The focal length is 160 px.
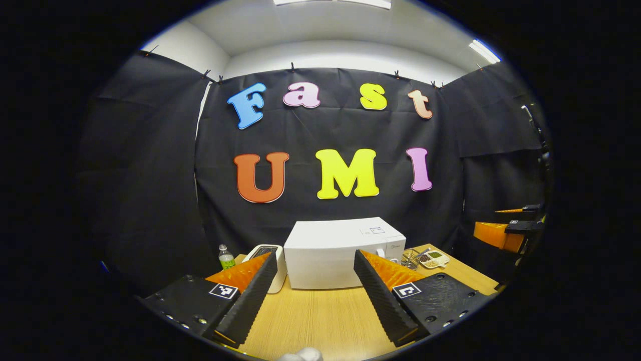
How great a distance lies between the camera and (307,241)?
46.6 centimetres

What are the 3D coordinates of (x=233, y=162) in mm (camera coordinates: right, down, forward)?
(-457, -126, 756)

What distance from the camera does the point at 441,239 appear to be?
2.754 ft

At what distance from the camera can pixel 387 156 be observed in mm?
843

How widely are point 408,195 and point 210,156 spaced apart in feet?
3.80

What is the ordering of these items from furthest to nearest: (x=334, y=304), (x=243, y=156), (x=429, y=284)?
(x=243, y=156), (x=334, y=304), (x=429, y=284)

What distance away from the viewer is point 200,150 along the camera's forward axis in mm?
694

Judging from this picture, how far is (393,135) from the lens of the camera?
2.743 ft

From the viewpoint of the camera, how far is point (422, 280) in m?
0.07

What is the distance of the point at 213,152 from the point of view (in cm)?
72.0

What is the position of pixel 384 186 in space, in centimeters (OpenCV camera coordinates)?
(36.5, 2.0, 84.4)

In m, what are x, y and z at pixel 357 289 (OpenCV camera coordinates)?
(0.142, 0.451, 0.462)

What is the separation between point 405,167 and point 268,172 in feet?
2.53

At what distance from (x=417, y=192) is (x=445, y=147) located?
44.9 cm

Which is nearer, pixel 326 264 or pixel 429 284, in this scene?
pixel 429 284

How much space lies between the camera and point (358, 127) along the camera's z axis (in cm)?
83.0

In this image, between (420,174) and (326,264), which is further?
(420,174)

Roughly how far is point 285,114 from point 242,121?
247 mm

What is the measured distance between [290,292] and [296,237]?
0.839 ft

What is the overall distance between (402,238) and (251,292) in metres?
0.50

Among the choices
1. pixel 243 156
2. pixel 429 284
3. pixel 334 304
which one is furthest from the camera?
pixel 243 156

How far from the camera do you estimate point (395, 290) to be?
0.211ft

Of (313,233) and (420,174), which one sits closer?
(313,233)
